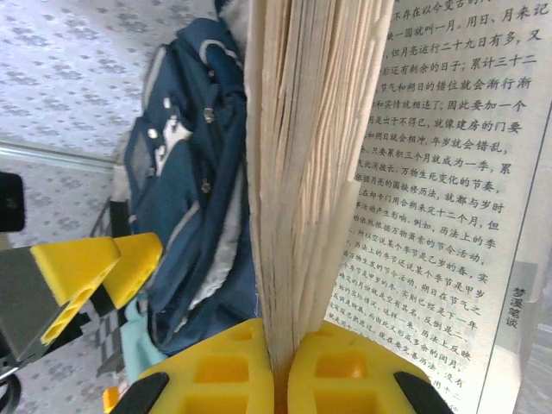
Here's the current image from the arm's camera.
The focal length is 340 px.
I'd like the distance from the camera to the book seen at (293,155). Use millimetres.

~67 millimetres

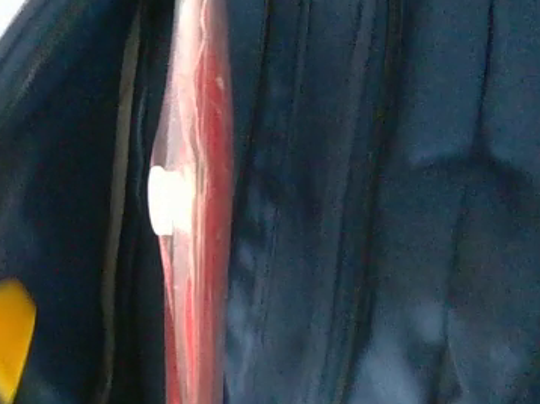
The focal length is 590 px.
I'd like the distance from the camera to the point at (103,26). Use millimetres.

~215 millimetres

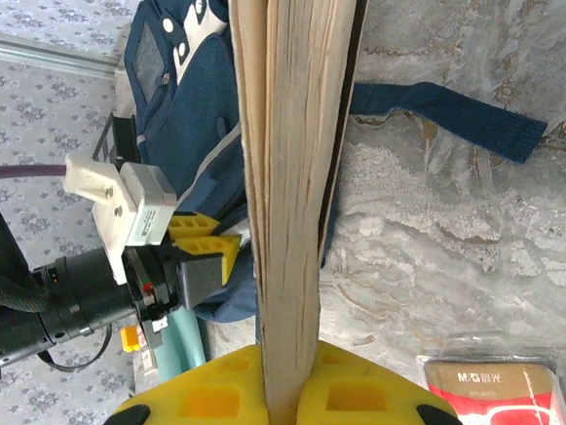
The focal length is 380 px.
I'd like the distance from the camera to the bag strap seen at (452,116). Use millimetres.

~239 millimetres

